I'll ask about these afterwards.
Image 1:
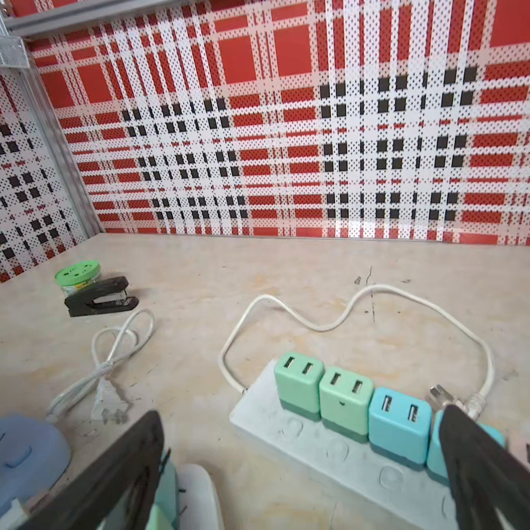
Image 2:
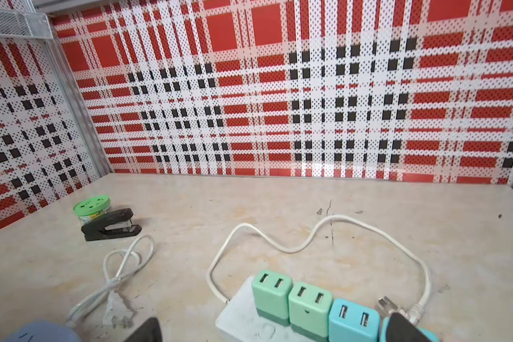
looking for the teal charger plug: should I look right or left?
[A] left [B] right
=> [B]
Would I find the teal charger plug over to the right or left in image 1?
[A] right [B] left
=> [A]
